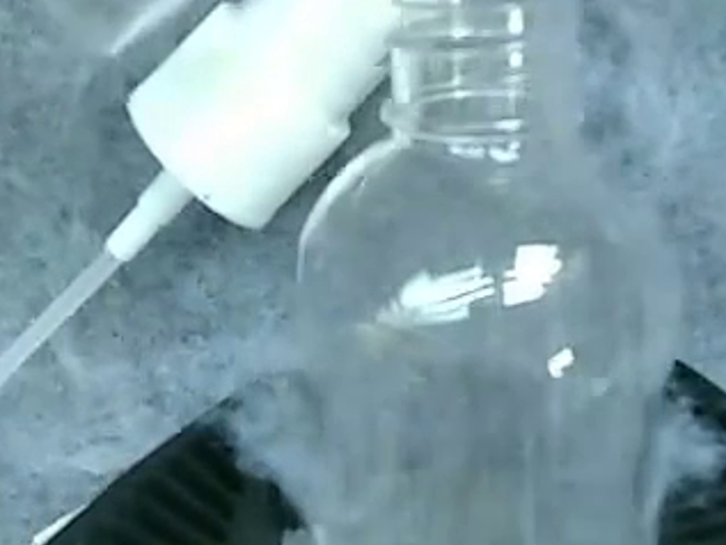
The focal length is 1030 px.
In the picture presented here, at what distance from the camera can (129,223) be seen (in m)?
0.137

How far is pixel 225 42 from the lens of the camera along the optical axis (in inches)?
4.61

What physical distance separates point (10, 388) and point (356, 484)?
59mm

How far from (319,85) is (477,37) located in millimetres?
19

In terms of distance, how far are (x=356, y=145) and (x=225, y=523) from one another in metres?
0.046

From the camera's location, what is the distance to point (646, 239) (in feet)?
0.435

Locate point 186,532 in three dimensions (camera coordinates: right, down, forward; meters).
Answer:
(-0.018, 0.026, 0.105)

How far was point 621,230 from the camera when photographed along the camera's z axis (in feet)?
0.420

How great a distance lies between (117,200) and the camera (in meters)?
0.138

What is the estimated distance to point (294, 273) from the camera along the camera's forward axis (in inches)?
5.55

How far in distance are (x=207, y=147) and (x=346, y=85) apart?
17 mm

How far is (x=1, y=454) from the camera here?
0.515 feet

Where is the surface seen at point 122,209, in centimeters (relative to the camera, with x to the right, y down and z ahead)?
(-3.2, -0.9, 13.9)

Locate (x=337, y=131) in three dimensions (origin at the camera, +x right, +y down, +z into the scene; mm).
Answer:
(-3, -16, 119)

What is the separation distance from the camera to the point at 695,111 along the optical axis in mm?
128

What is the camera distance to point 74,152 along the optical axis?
0.136m

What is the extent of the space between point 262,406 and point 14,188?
4.7 cm

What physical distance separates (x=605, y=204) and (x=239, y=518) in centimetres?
5.8
